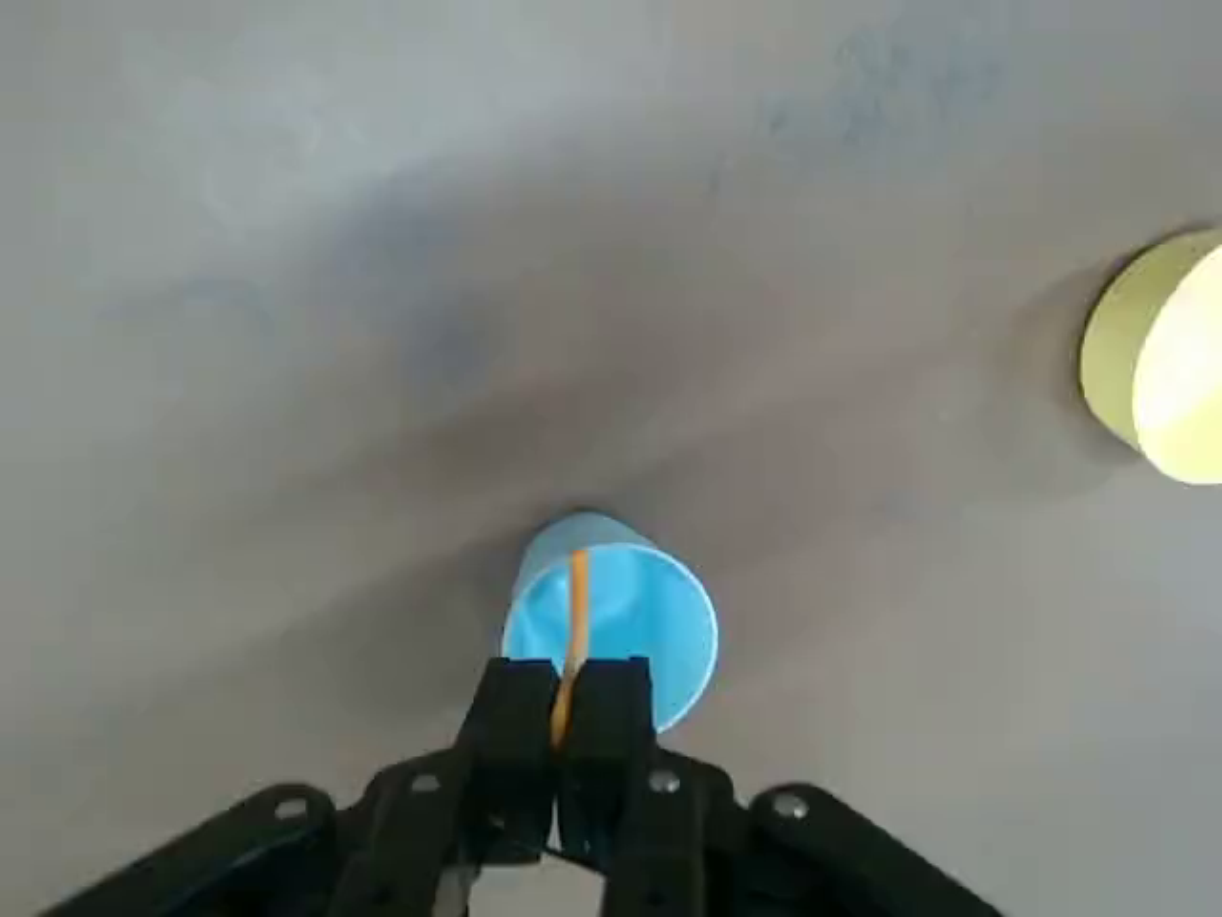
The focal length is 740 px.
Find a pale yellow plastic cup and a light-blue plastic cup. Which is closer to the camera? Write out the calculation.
Pale yellow plastic cup: pixel (1165, 421), depth ≈ 36.4 cm
Light-blue plastic cup: pixel (652, 610), depth ≈ 32.6 cm
Depths: 32.6 < 36.4
Closer: light-blue plastic cup
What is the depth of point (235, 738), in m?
0.337
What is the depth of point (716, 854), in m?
0.097
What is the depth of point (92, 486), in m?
0.283
